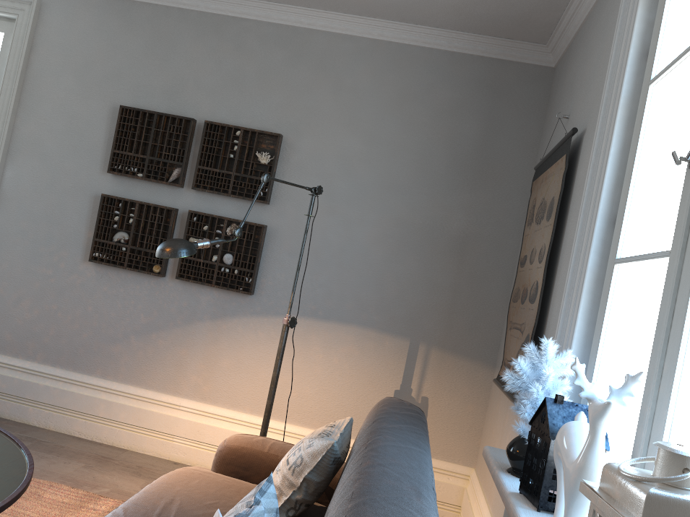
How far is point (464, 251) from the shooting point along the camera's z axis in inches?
143

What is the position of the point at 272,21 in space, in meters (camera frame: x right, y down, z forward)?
(-0.44, -1.42, 3.81)

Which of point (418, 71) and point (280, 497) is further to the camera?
point (418, 71)

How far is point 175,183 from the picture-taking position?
3.83 m

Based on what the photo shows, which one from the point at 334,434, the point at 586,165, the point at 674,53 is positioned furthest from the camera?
the point at 586,165

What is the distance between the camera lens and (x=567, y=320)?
2129 millimetres

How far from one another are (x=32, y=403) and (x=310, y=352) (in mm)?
1709

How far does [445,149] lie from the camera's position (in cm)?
368

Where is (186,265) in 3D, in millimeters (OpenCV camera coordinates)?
(-941, 40, 3780)

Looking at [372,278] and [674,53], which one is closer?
[674,53]

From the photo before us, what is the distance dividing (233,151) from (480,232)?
59.6 inches

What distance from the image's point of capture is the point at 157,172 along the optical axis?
151 inches

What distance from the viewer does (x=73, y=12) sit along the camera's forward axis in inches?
156

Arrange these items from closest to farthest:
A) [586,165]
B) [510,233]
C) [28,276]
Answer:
1. [586,165]
2. [510,233]
3. [28,276]

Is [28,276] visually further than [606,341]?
Yes

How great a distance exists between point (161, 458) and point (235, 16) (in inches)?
104

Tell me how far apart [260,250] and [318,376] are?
0.80 metres

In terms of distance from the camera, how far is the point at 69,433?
149 inches

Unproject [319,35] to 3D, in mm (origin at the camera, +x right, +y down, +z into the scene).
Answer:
(-150, -1321, 3789)

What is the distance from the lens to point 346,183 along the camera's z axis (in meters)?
3.73

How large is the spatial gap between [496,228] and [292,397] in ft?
4.97

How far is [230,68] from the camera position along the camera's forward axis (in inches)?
151

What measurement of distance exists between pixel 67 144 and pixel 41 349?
1259 mm
